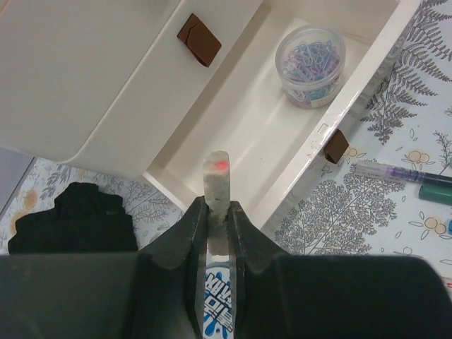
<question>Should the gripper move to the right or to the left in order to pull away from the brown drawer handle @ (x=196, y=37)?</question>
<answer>Right.</answer>
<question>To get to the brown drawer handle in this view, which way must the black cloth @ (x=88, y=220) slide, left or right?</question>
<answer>Right.</answer>
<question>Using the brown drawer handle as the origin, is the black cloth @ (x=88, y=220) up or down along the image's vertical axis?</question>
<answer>Down.</answer>
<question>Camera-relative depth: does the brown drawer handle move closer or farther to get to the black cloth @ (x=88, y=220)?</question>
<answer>Farther.</answer>
